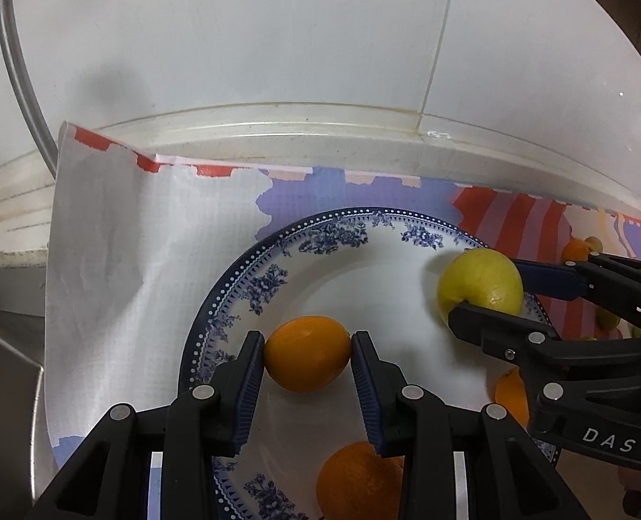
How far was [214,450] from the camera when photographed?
0.06 m

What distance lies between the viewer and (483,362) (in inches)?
5.42

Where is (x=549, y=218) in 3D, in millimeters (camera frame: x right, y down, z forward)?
(244, -45, 231)

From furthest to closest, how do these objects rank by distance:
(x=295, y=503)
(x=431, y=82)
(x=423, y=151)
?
(x=423, y=151), (x=431, y=82), (x=295, y=503)

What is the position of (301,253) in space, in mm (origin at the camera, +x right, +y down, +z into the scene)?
(-11, -4, 164)

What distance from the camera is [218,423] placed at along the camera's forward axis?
66mm

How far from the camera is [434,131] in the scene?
20.4 cm

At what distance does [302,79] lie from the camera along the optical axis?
0.17m

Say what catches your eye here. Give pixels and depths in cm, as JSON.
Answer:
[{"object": "plate", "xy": [236, 285], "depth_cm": 14.4}, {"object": "orange", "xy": [306, 352], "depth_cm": 10.7}]

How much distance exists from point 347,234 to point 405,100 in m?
0.11

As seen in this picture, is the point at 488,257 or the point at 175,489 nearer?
the point at 175,489

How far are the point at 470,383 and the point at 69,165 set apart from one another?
0.23m

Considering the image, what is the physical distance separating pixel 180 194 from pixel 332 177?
0.11m

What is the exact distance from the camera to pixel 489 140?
209mm

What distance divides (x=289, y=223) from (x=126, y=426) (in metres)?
0.15

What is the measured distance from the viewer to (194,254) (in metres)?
0.17

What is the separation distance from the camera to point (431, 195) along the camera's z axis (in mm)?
215

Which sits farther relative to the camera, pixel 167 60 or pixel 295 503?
pixel 167 60
